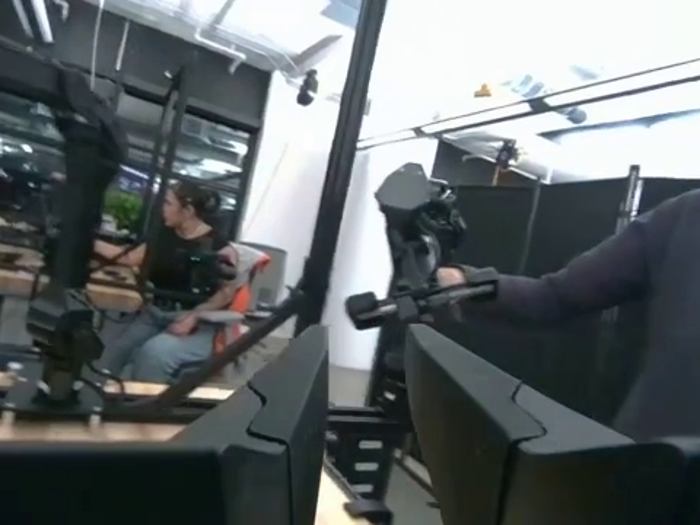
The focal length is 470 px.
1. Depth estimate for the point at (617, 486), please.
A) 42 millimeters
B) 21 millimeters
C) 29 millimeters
A) 42 millimeters
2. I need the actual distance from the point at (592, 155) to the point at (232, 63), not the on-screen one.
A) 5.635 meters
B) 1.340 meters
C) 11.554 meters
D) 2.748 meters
D) 2.748 meters
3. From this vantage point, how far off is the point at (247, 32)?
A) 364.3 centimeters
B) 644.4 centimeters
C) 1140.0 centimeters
A) 364.3 centimeters
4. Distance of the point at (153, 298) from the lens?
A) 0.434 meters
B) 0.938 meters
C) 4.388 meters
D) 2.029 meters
D) 2.029 meters
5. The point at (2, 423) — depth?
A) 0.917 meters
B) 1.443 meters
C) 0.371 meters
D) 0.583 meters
D) 0.583 meters
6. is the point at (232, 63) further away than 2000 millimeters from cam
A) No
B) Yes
B) Yes
